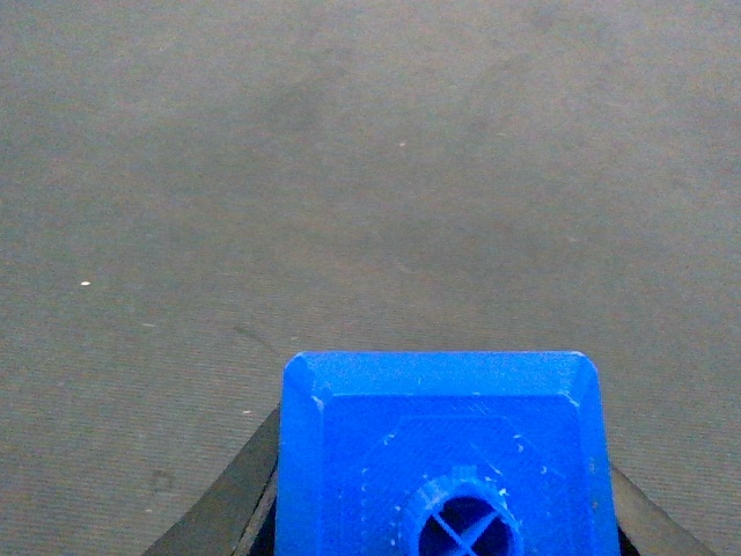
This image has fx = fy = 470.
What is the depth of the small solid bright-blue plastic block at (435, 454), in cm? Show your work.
Real size: about 4.7 cm
Edge pixels: (279, 454), (607, 454)
Size in the image = 607 - 279 = 328 px
Distance from the camera = focal length * real size / size in the image = 470 * 4.7 / 328 = 6.7 cm
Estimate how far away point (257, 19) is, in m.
0.616
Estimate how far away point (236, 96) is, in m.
0.499
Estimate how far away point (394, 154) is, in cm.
44.2
